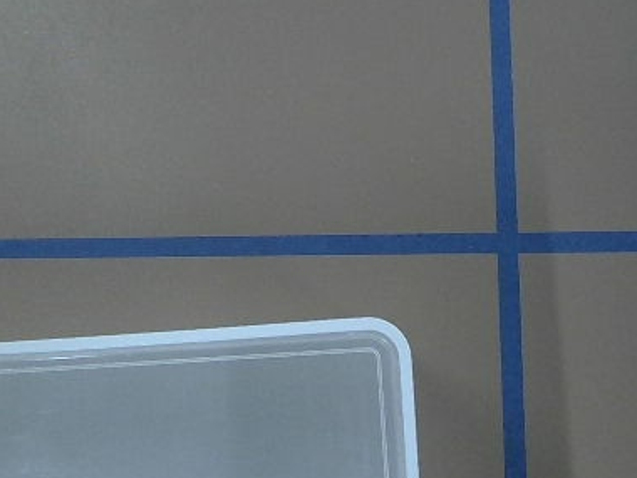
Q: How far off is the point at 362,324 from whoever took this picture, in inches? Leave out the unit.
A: 11.1
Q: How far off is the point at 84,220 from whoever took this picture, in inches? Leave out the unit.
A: 15.9
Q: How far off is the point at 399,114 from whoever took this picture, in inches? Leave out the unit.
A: 15.3
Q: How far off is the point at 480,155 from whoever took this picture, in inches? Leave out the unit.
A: 15.0
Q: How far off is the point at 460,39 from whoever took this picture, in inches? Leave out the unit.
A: 15.2
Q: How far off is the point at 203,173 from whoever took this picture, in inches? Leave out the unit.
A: 15.6
